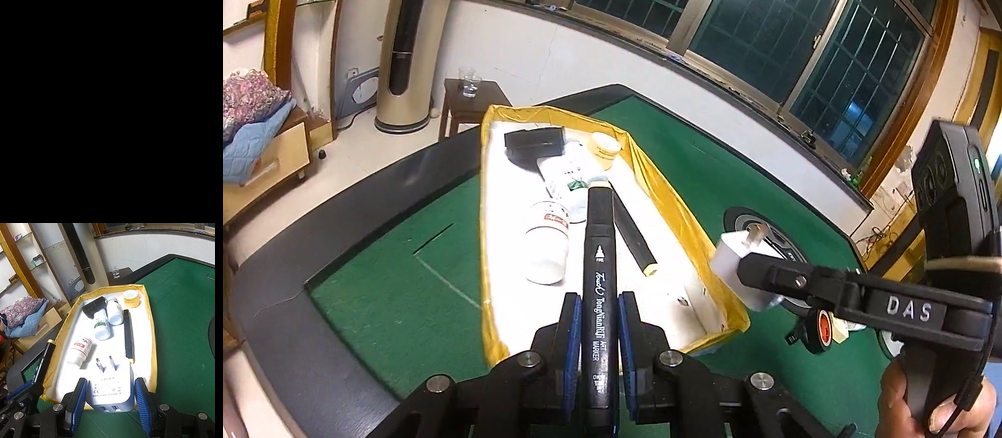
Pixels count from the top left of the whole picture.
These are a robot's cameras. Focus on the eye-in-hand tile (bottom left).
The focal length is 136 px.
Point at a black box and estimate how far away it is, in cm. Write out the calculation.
Location: (94, 307)
Opposite edges: (84, 314), (106, 302)
Apparent size = sqrt((106 - 84)^2 + (314 - 302)^2) = 25 px
Actual size: about 5.4 cm
Depth = focal length * actual size / apparent size = 136 * 5.4 / 25 = 29.4 cm
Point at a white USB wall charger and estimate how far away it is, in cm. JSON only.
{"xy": [111, 390], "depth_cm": 10.2}
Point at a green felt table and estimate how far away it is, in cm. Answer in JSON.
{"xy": [185, 335], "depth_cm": 23.1}
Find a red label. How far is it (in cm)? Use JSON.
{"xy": [80, 350], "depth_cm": 23.2}
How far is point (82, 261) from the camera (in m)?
1.374
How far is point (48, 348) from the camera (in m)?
0.172
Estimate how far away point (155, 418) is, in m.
0.066
